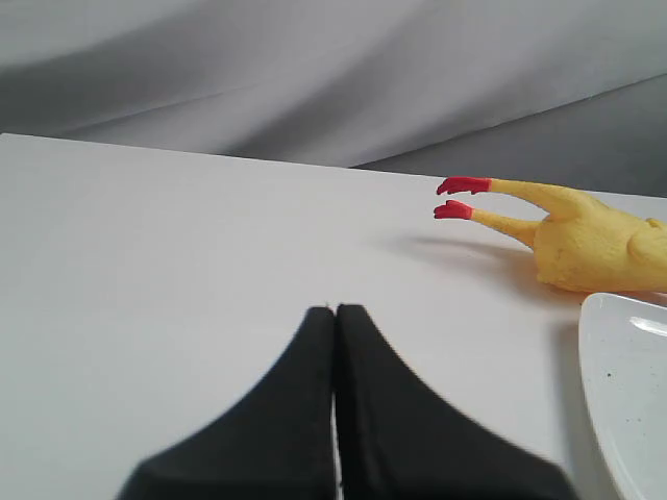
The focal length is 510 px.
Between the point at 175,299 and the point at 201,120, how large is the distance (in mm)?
541

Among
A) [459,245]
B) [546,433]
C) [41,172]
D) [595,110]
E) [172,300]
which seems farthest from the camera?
[595,110]

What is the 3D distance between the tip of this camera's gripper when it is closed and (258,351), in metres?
0.27

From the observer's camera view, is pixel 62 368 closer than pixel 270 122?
Yes

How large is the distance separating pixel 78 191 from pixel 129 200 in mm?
64

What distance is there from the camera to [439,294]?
450 millimetres

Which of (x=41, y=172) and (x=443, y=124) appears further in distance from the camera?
(x=443, y=124)

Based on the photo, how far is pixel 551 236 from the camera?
16.91 inches

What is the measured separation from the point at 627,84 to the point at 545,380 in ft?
2.03

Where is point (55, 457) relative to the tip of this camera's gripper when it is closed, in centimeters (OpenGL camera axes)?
(-15.8, -9.9, -17.3)

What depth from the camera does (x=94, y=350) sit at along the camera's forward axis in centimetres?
36.8

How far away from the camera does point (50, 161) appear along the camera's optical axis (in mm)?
646

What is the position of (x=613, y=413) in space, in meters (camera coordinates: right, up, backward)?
(0.183, -0.121, -0.337)

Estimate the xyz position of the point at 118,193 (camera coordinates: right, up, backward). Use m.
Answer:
(-0.241, 0.038, -0.583)

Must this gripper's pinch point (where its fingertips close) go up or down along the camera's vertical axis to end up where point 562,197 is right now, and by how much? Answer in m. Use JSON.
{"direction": "up", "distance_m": 0.055}

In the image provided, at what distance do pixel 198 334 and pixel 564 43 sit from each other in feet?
2.25

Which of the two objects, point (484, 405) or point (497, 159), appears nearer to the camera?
point (484, 405)

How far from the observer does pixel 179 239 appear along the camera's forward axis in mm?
505

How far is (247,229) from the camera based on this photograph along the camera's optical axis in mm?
528

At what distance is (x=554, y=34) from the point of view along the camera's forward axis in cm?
76.6

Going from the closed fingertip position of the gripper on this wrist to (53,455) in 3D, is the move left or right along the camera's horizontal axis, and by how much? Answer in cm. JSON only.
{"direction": "left", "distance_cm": 15.9}

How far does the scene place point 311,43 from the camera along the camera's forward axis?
80.8cm

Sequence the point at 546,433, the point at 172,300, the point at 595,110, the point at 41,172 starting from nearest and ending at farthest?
the point at 546,433, the point at 172,300, the point at 41,172, the point at 595,110

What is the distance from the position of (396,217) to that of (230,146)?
449 millimetres

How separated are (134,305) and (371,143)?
1.883 feet

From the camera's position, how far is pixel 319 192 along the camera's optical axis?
61.5 cm

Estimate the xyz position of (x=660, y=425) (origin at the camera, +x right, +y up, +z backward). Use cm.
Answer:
(21.0, -12.7, -33.0)
